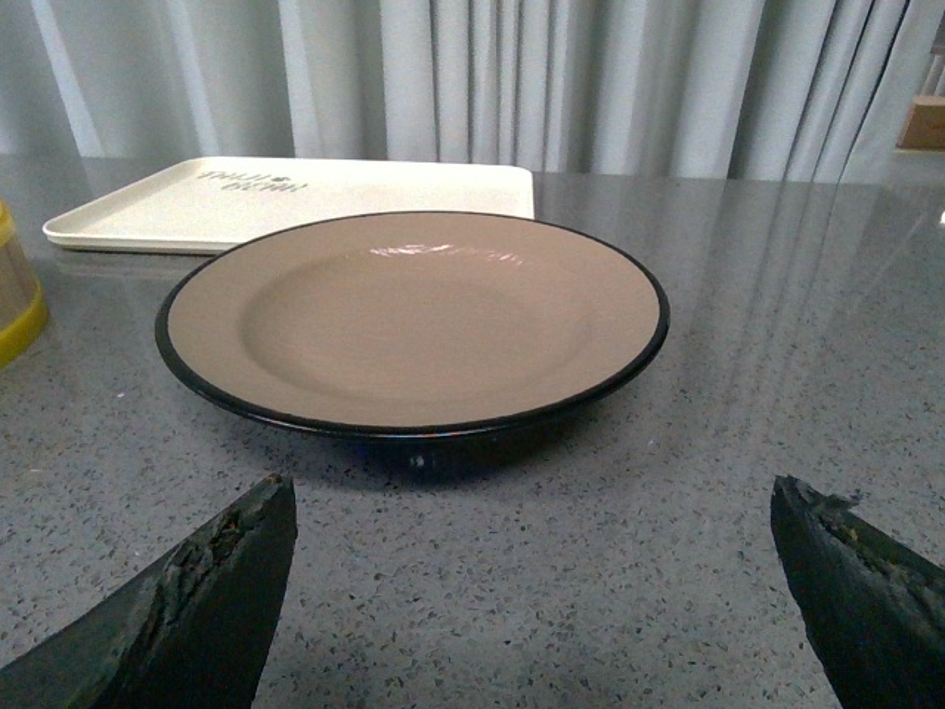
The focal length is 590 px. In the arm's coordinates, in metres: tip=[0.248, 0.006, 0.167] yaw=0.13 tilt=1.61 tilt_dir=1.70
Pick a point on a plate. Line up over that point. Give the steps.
Plate: at (405, 324)
Spot straight below the gripper: below the picture
Offset right in the picture ≈ -0.045 m
Offset up in the picture ≈ 0.202 m
Picture right, in the arm's axes = (cos(yaw), sin(yaw)) = (cos(0.13), sin(0.13)) = (0.992, 0.130)
Picture up, in the arm's axes = (-sin(yaw), cos(yaw)) = (-0.130, 0.992)
Move = offset right × picture right + offset up × picture up = -0.045 × (0.992, 0.130) + 0.202 × (-0.130, 0.992) = (-0.071, 0.195) m
New position = tip + move = (0.248, 0.006) + (-0.071, 0.195) = (0.177, 0.201) m
Length of the move = √((-0.071)² + 0.195²) = 0.208 m
Lined up before the move (within 0.02 m)? 0.208 ≥ 0.02, so no
